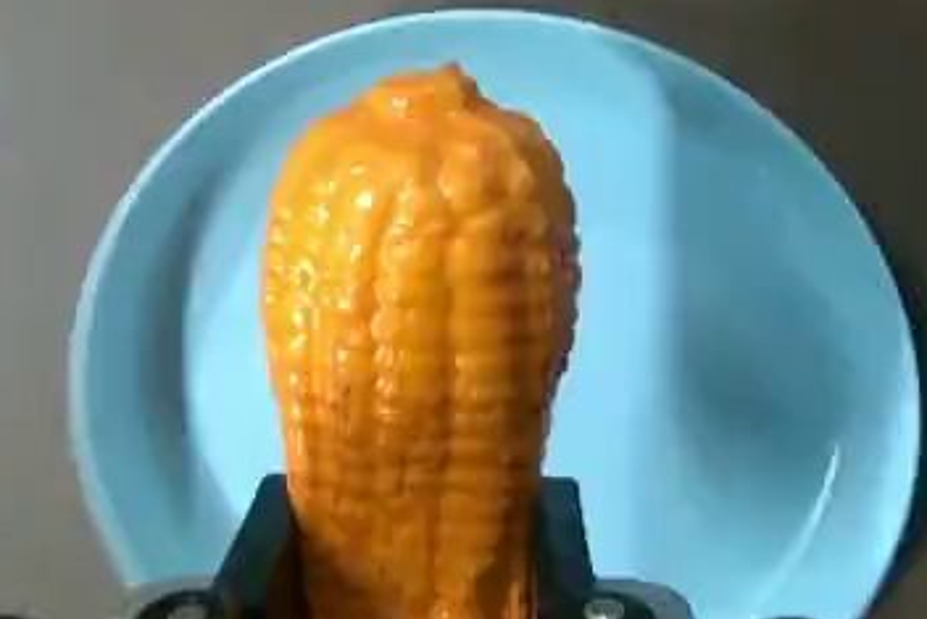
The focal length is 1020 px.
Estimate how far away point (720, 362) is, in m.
0.230
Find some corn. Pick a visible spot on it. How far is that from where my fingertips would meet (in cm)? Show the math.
Where the fingertips would meet: pixel (424, 522), depth ≈ 15.6 cm
Corn: pixel (420, 241), depth ≈ 12.7 cm
Ahead = object depth - fingertip depth = 12.7 - 15.6 = -2.9 cm
Right of the fingertips ≈ 0.1 cm
Down from the fingertips ≈ -4.5 cm
Straight-line distance = √(ahead² + right² + down²) = √((-2.9)² + 0.1² + (-4.5)²) = 5.4 cm
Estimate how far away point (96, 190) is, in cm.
23.8
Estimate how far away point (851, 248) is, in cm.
21.0
